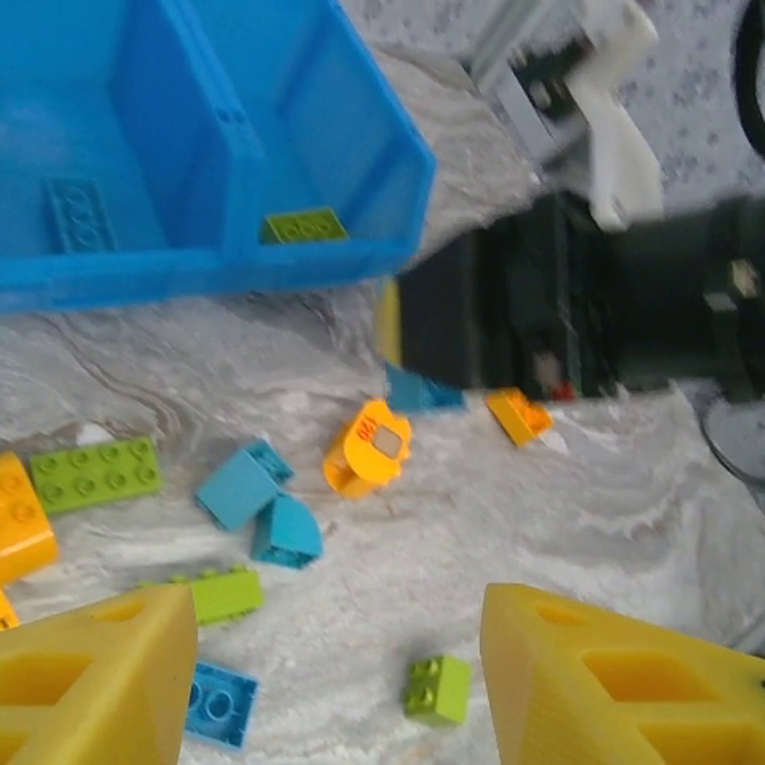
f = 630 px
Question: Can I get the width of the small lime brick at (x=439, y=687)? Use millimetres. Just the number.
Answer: 37

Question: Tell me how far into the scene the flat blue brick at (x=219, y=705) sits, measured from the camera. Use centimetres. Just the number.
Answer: 29.6

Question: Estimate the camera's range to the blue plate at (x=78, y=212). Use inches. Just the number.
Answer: 15.5

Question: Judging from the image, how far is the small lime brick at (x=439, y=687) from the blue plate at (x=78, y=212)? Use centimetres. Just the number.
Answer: 35.4

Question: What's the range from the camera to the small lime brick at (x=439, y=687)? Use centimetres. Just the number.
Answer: 33.6

